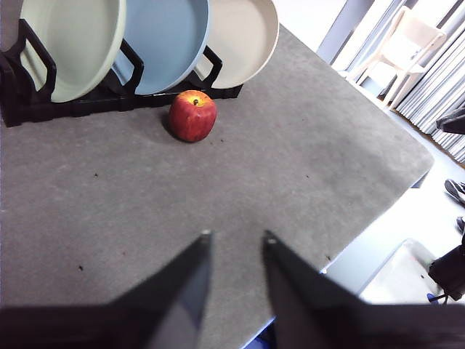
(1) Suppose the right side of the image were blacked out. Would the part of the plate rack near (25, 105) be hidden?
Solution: no
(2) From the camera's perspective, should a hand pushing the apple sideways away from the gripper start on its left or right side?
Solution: right
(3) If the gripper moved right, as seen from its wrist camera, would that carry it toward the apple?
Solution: no
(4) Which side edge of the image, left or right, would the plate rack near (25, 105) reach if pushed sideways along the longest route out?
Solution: right
